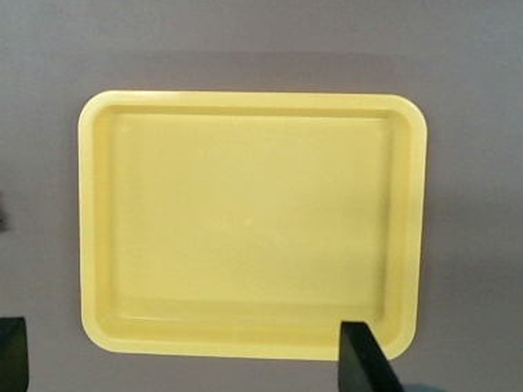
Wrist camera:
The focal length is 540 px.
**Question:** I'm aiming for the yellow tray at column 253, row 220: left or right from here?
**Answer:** Horizontally, the yellow tray at column 253, row 220 is offset from the gripper to the right.

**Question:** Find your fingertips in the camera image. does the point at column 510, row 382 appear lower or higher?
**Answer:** In the camera image, the point at column 510, row 382 appears lower than the fingertips.

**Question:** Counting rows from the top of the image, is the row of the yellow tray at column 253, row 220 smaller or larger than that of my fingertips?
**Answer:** The row number is smaller for the yellow tray at column 253, row 220.

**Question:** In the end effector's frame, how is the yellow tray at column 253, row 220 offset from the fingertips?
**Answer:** The TCP reaches the yellow tray at column 253, row 220 after a tool-frame translation of 4.4 centimetres to the right, 6.6 centimetres down and 37.6 centimetres forward.

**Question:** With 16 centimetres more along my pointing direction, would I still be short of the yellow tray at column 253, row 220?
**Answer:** yes

